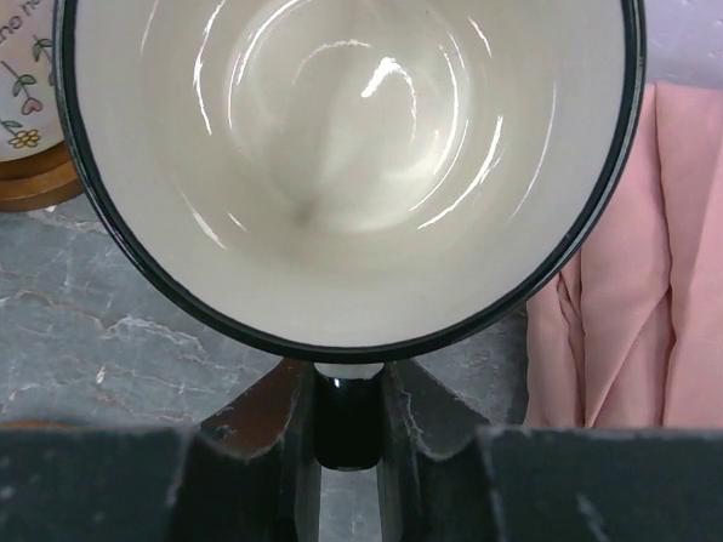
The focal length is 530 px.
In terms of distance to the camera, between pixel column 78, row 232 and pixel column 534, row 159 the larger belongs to pixel column 78, row 232.
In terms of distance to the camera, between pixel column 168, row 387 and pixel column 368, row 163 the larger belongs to pixel column 168, row 387.
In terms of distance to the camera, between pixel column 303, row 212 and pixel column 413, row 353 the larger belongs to pixel column 303, row 212.
